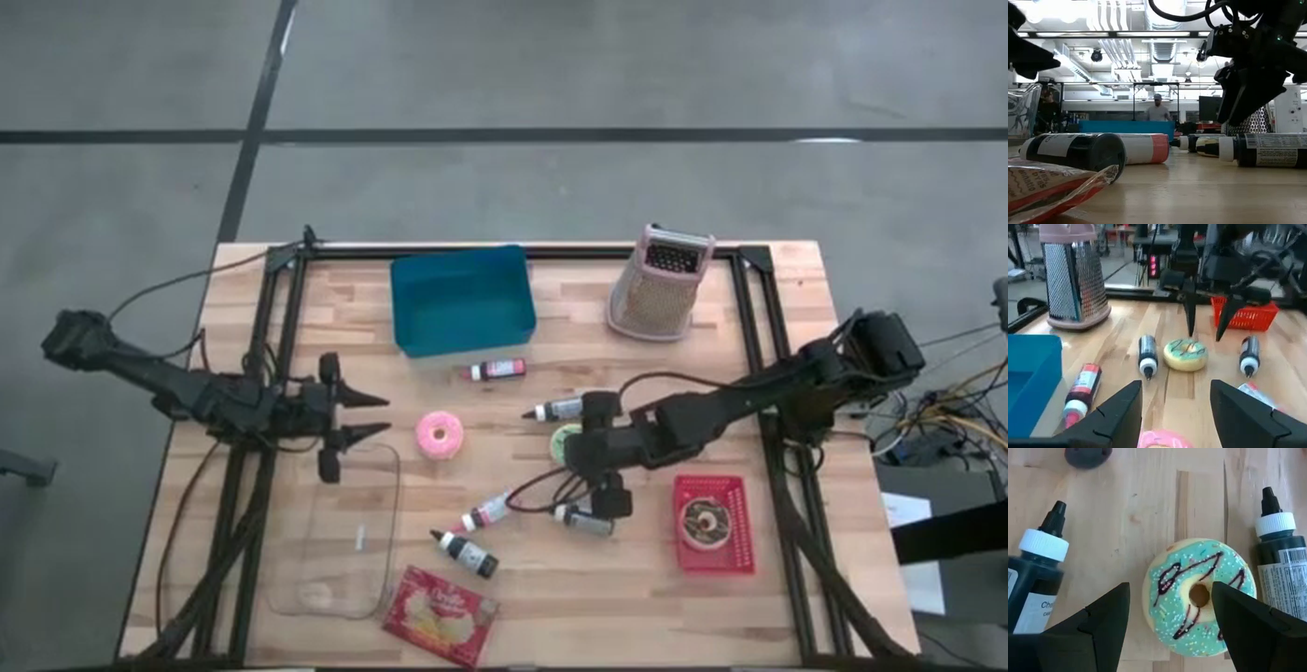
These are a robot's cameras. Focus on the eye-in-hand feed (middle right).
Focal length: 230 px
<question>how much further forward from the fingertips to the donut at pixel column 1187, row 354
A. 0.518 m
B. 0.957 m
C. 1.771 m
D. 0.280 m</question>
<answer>D. 0.280 m</answer>
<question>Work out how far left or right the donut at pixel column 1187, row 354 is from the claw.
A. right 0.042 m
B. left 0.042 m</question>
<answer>A. right 0.042 m</answer>
